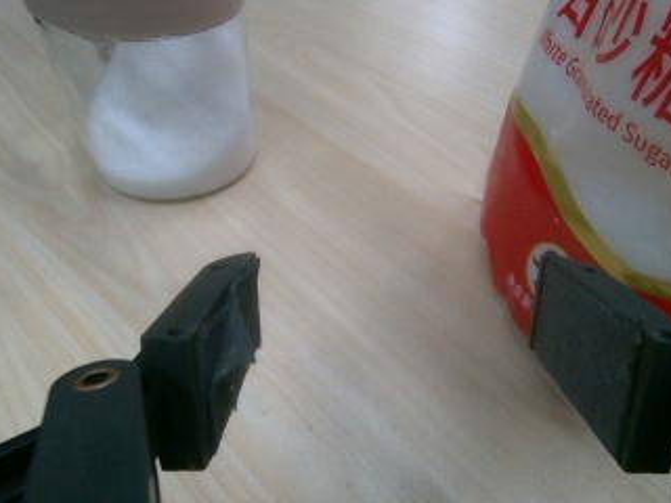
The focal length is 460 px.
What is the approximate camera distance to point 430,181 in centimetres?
23.6

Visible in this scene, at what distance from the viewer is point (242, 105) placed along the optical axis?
0.21 metres

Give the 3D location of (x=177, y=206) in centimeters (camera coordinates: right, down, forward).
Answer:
(-7.2, -2.1, 21.1)

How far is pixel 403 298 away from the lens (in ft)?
0.60

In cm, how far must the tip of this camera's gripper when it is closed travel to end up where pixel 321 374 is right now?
6.1

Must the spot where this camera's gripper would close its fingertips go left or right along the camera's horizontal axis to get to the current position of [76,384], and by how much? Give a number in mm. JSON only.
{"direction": "left", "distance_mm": 50}

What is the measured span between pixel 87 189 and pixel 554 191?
20.0cm

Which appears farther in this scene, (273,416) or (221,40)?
(221,40)

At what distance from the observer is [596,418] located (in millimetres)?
77

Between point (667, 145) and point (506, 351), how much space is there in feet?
0.30

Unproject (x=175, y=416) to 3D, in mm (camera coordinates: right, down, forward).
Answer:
(-24, 25, 71)

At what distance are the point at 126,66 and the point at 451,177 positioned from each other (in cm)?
15.7

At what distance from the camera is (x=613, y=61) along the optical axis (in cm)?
11.6

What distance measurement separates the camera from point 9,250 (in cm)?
18.7

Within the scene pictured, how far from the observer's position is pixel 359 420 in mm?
147

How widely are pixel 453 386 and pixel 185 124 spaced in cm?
14.7

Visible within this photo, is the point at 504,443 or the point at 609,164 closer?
the point at 609,164

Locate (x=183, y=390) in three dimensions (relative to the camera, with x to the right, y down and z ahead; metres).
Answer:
(-0.023, 0.021, 0.069)

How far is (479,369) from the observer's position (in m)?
0.16

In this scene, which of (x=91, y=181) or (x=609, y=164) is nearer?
(x=609, y=164)

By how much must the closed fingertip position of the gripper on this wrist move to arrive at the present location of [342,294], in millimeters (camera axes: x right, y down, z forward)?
(-10, 11, 71)

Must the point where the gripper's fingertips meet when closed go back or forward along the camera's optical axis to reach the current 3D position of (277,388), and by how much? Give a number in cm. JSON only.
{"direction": "forward", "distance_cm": 4.0}

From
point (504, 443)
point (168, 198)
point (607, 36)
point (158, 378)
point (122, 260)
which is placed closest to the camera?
point (158, 378)

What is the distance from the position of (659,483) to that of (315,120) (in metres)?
0.23

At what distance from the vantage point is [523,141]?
15.8 cm

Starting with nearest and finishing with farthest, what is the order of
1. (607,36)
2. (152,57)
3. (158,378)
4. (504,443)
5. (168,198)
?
1. (158,378)
2. (607,36)
3. (504,443)
4. (152,57)
5. (168,198)

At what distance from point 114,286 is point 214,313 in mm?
120
